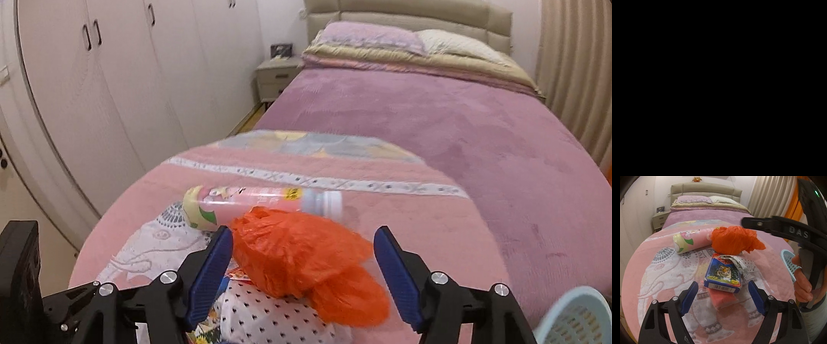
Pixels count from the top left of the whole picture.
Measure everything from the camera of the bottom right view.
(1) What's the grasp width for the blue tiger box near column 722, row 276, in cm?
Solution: 5.9 cm.
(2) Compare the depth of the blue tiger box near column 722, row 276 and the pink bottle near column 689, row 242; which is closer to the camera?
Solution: The blue tiger box.
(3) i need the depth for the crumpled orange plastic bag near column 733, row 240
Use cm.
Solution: 15.5 cm.
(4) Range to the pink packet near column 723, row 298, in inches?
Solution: 4.7 in.
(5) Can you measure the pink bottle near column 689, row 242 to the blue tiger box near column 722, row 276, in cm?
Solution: 10.7 cm.
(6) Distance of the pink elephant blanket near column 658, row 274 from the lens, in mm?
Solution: 135 mm.
